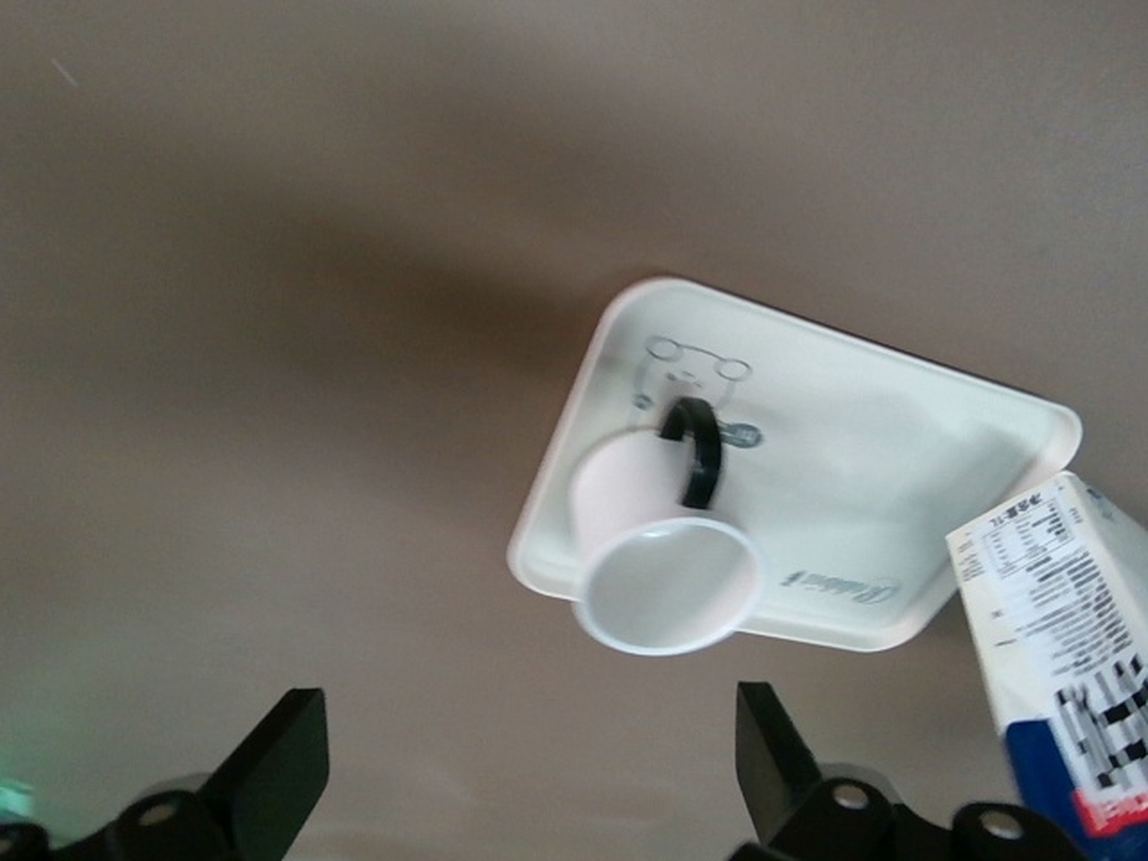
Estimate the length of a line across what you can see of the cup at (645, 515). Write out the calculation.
True size ≈ 12.1 cm
Opposite edges: (619, 436), (690, 651)
Size in pixels = √((690 − 619)² + (651 − 436)²) = 226 px
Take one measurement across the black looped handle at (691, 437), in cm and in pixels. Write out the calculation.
True size ≈ 5.2 cm
Opposite edges: (680, 399), (709, 498)
Size in pixels = √((709 − 680)² + (498 − 399)²) = 103 px
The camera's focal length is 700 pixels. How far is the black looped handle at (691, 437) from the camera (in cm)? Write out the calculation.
Depth = focal length × true size / size in pixels = 700 × 5.2 / 103 = 35.3 cm
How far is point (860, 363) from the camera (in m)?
0.379
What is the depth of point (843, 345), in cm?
37.3
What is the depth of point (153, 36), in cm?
26.8
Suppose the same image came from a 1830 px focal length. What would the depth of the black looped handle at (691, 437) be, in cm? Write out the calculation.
Depth = focal length × true size / size in pixels = 1830 × 5.2 / 103 = 92.4 cm
